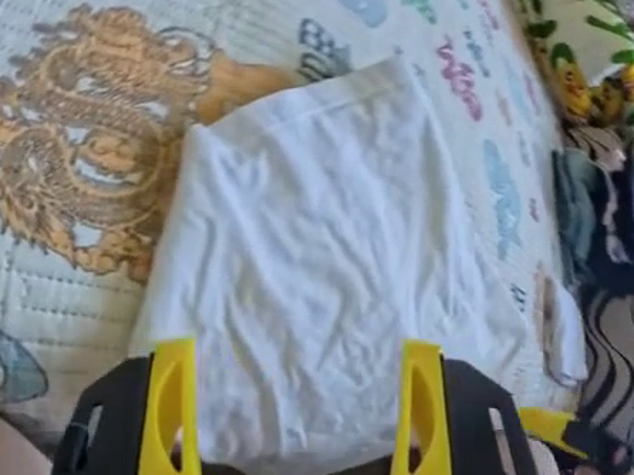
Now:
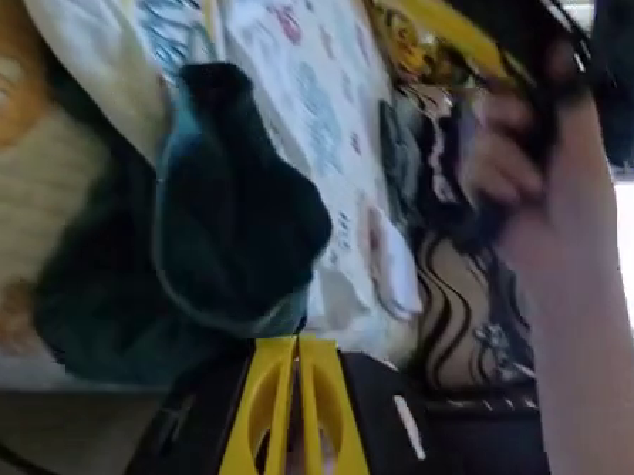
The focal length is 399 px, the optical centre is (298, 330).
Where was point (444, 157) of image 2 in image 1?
[617, 215]
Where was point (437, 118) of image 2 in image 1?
[609, 171]
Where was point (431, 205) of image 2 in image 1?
[604, 265]
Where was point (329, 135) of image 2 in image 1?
[511, 212]
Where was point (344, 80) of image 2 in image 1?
[521, 143]
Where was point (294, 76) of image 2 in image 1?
[480, 157]
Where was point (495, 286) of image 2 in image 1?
out of view
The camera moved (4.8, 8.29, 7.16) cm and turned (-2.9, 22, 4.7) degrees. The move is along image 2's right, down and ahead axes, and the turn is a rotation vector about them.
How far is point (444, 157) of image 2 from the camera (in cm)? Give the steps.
In image 1: (617, 215)
Lens distortion: too large to triangulate
Estimated depth ≈ 114.7 cm
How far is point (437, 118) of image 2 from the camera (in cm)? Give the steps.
In image 1: (609, 171)
Lens distortion: too large to triangulate
Estimated depth ≈ 118.4 cm
